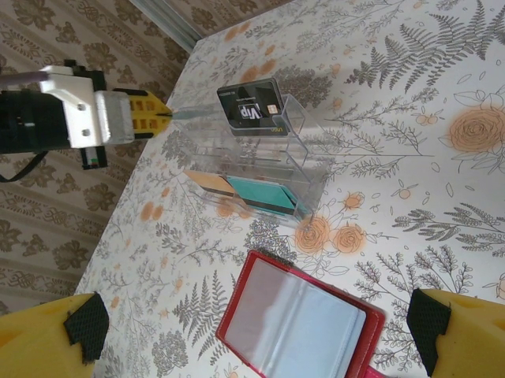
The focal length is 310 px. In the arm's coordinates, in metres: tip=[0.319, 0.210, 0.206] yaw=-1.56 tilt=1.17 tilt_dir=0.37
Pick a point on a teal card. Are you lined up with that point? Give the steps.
Teal card: pixel (267, 197)
Going straight down, the gripper lands at: (429, 354)
Gap right in the picture ~ -0.102 m
Gap up in the picture ~ 0.152 m
Picture right, in the arm's axes = (cos(yaw), sin(yaw)) = (cos(-1.56), sin(-1.56)) = (0.011, -1.000)
Picture up, in the arm's axes = (-sin(yaw), cos(yaw)) = (1.000, 0.011)
Move = gap right * picture right + gap up * picture up = -0.102 * (0.011, -1.000) + 0.152 * (1.000, 0.011) = (0.151, 0.104) m
Target = tip + move = (0.319, 0.210) + (0.151, 0.104) = (0.470, 0.314) m
Distance to move = sqrt(0.151**2 + 0.104**2) = 0.183 m
Lined up (within 0.02 m)? 0.183 >= 0.02, so no
